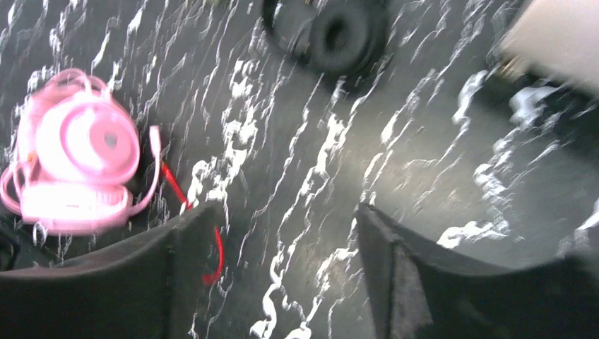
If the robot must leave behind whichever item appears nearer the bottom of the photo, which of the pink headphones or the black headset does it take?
the black headset
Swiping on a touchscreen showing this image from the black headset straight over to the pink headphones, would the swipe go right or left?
left
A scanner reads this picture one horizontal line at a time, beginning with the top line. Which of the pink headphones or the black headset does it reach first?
the black headset
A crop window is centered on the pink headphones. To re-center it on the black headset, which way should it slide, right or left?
right
